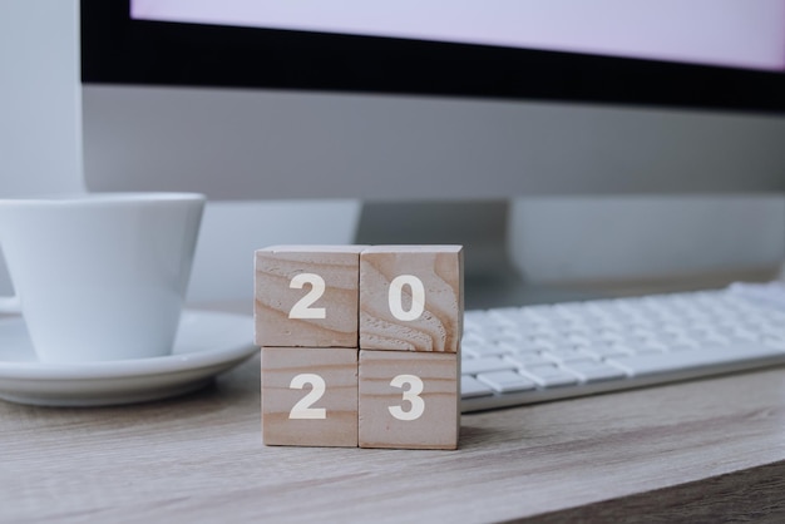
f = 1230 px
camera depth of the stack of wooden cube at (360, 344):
476mm.
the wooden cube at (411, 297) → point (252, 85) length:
257mm.
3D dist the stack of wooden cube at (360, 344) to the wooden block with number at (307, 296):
28mm.
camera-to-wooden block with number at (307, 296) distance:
475mm.
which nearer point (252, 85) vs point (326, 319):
Point (326, 319).
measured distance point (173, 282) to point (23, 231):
72mm.
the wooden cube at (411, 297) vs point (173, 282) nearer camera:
The wooden cube at (411, 297).
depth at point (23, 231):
518mm.
